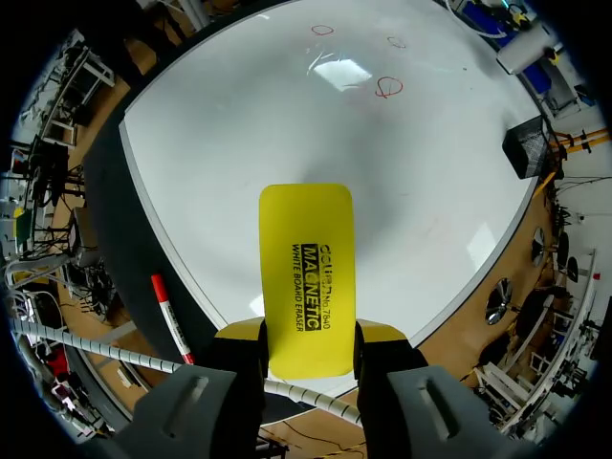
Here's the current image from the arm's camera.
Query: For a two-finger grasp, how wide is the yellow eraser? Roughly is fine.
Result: Approximately 4 centimetres
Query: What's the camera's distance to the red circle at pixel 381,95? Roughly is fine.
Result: Approximately 19 centimetres
